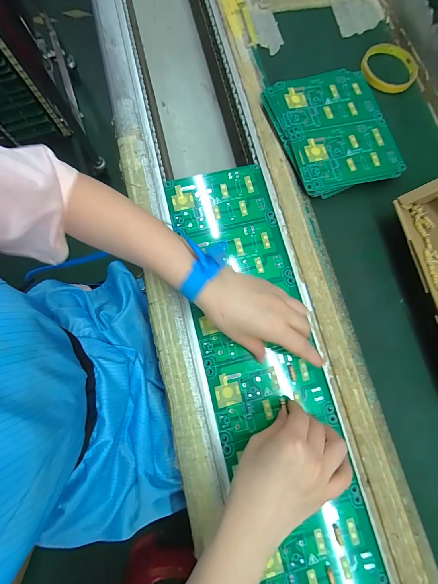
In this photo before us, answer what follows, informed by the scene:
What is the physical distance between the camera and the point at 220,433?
32.6cm

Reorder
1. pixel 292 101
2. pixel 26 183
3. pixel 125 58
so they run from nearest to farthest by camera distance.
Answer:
pixel 26 183 < pixel 292 101 < pixel 125 58

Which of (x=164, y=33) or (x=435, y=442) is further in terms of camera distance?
(x=164, y=33)

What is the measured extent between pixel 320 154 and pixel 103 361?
0.419 meters

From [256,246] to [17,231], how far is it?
25.9cm

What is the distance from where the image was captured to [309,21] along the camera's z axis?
1.424 ft

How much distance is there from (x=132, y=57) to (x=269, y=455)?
22.23 inches

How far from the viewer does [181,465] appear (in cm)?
30.9

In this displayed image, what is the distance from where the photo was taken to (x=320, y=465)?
25.0 centimetres

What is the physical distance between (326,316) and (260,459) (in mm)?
174

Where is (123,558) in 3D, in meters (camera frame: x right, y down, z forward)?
(-0.288, 0.807, 0.889)

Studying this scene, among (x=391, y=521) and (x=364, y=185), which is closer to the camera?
(x=391, y=521)

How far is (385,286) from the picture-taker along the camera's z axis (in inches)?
14.01

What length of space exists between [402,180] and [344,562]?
1.507 ft

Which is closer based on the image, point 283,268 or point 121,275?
point 283,268

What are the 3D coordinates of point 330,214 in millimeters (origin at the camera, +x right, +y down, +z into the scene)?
(150, -104, 370)

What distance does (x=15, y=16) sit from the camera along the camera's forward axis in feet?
2.858

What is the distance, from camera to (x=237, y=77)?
1.355ft

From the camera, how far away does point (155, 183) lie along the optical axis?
37.7 centimetres

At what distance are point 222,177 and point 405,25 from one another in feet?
1.221

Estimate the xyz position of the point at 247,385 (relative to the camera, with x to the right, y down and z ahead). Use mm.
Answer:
(34, 110, 336)

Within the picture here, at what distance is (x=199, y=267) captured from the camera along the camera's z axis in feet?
0.873

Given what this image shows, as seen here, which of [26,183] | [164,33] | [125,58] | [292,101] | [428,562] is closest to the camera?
[26,183]
